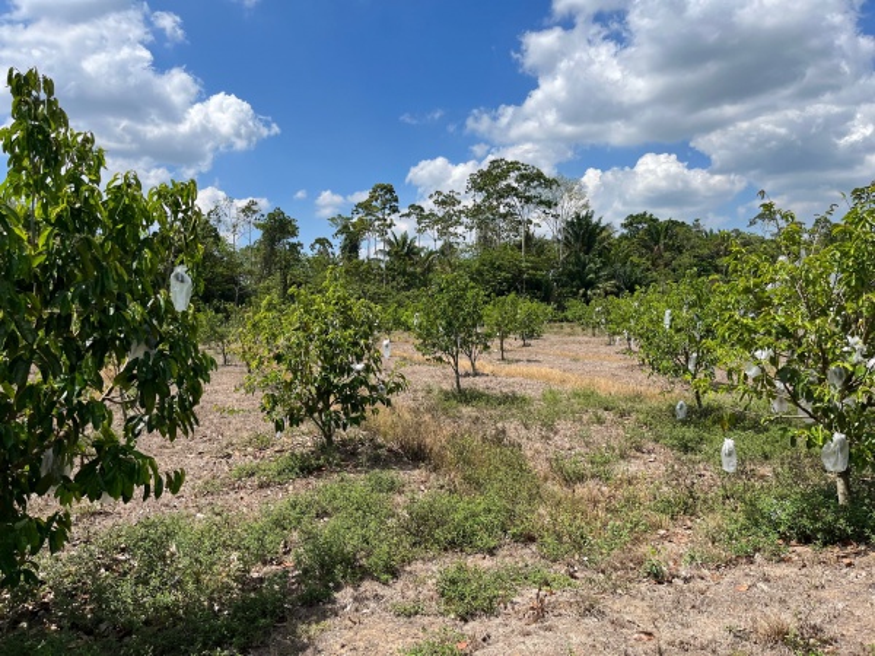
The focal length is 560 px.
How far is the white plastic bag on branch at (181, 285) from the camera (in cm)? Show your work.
Endpoints: (181, 265), (181, 312)
Real size ≈ 24.7 cm
Size in pixels = 312 - 265 = 47 px
Depth = focal length * real size / size in pixels = 560 * 24.7 / 47 = 294.3 cm
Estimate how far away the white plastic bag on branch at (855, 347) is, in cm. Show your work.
Endpoints: (855, 335), (855, 363)
Real size ≈ 21.9 cm
Size in pixels = 363 - 335 = 28 px
Depth = focal length * real size / size in pixels = 560 * 21.9 / 28 = 438.0 cm
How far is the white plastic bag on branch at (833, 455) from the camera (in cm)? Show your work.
Endpoints: (835, 432), (835, 473)
Real size ≈ 31.7 cm
Size in pixels = 473 - 432 = 41 px
Depth = focal length * real size / size in pixels = 560 * 31.7 / 41 = 433.0 cm
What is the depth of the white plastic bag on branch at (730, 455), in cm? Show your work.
Endpoints: (727, 437), (730, 473)
Real size ≈ 32.1 cm
Size in pixels = sqrt((730 - 727)^2 + (473 - 437)^2) = 36 px
Depth = focal length * real size / size in pixels = 560 * 32.1 / 36 = 499.3 cm
